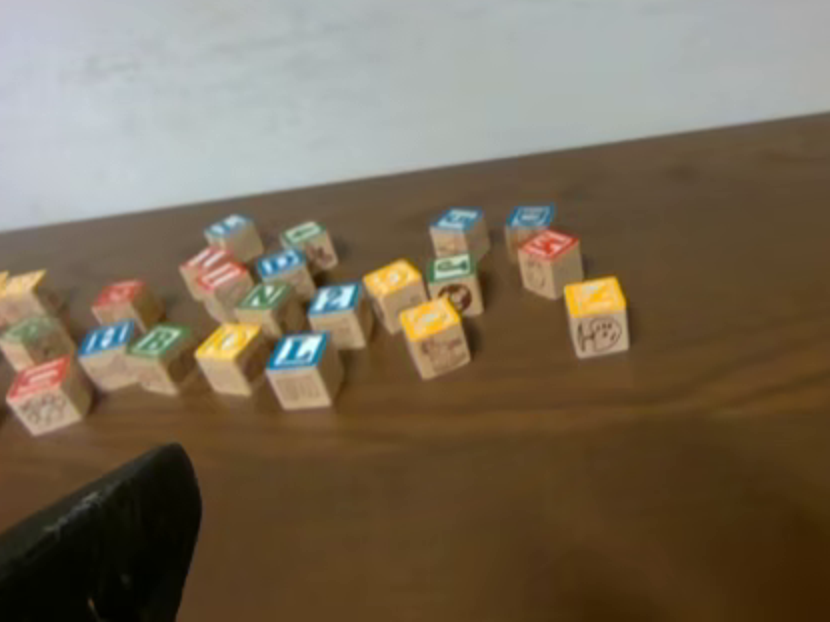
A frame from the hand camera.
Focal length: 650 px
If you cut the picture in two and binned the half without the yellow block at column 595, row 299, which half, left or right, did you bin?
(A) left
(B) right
(A) left
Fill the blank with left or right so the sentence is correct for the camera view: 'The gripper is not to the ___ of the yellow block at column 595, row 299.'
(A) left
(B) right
(B) right
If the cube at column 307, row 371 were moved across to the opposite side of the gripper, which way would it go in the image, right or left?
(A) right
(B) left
(A) right
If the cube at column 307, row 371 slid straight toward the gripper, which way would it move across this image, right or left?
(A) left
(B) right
(B) right
